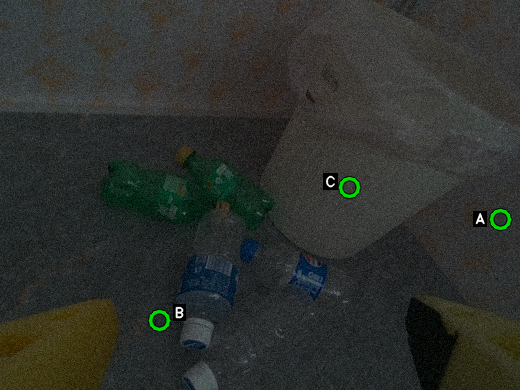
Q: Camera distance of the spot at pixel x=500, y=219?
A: 23.2 inches.
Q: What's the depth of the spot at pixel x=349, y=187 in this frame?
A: 15.5 inches.
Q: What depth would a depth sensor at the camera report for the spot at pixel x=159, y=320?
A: 13.7 inches.
